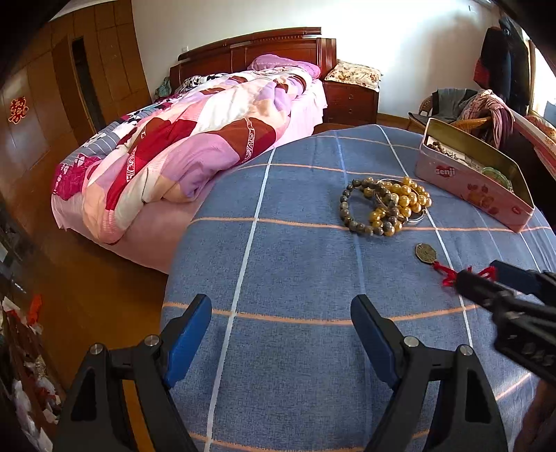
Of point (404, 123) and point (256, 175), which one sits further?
point (404, 123)

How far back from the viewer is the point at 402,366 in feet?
0.19

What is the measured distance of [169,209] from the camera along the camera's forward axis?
495 mm

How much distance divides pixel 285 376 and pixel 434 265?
5.92 inches

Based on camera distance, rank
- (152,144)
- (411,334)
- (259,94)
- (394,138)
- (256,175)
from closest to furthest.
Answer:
(411,334) < (256,175) < (394,138) < (152,144) < (259,94)

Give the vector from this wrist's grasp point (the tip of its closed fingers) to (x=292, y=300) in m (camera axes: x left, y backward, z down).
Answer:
(-0.009, -0.014, 0.007)

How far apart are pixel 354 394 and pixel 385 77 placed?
2.59 m

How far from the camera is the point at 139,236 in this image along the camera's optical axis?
565 millimetres

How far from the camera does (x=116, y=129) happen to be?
2.538ft

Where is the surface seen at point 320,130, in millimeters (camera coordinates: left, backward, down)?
(-371, -1760, -1001)

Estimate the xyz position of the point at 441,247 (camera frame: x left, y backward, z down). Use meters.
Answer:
(-0.153, -0.162, 0.007)

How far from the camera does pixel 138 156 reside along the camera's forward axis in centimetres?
54.8

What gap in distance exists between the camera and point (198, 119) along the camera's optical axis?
2.078ft

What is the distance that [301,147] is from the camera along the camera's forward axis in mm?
272

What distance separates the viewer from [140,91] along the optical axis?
6.908 feet

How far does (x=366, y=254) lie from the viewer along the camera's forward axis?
16.8 cm

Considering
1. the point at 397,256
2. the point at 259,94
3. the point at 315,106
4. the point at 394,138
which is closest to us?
the point at 397,256

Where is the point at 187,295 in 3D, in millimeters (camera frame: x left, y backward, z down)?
(70, -147, 42)

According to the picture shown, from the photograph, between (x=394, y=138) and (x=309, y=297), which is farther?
(x=394, y=138)

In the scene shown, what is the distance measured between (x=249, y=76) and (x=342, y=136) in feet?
5.17

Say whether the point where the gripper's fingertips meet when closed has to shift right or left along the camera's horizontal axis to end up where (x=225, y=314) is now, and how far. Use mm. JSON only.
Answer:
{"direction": "left", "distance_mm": 37}

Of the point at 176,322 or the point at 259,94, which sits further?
the point at 259,94

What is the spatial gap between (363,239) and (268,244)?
8.3 cm

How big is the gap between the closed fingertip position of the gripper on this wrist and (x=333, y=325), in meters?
0.04

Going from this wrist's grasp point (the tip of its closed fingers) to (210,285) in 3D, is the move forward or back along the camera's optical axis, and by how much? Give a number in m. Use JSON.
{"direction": "forward", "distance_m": 0.022}

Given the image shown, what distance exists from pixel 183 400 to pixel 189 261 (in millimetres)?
112

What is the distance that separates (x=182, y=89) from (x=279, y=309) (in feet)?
8.36
